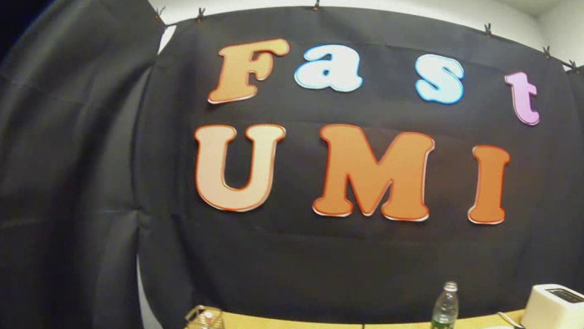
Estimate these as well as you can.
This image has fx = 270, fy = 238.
Of the spot at pixel column 395, row 287 and the spot at pixel column 161, row 188, which one is farther from the camera? Answer in a sentence. -> That would be the spot at pixel column 161, row 188.
How far away from the viewer does the spot at pixel column 305, row 40 sit? Answer in a sentence. -> It's roughly 76.9 cm from the lens.
Along the viewing direction, how far away is the spot at pixel column 199, row 317? Tell me briefly. -> Somewhere near 45.2 cm.
Say the depth of the spot at pixel column 355, row 228. Tell me briefly. -> Depth: 67.7 cm.
So how far away from us is the spot at pixel column 354, row 323 in this picture? Tell me briefly. -> Depth: 64.2 cm.
Find the depth of the spot at pixel column 372, row 239. Tell me briefly. -> About 66.8 cm from the camera.
